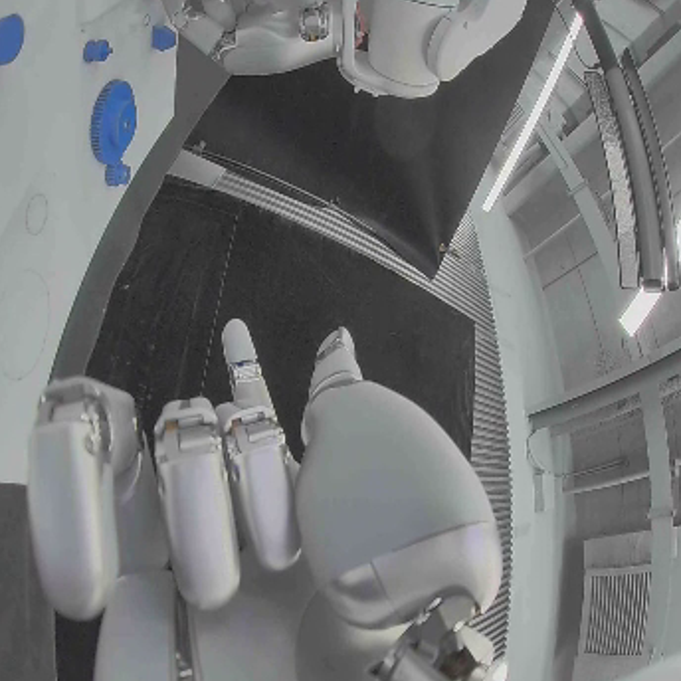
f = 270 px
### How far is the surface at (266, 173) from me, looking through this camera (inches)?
29.3 in

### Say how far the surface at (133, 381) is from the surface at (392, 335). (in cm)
71.7 cm

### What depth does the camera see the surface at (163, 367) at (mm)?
524 mm

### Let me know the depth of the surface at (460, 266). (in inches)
46.4 in

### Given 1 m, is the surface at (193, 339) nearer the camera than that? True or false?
True

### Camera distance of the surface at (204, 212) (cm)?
66.5 cm

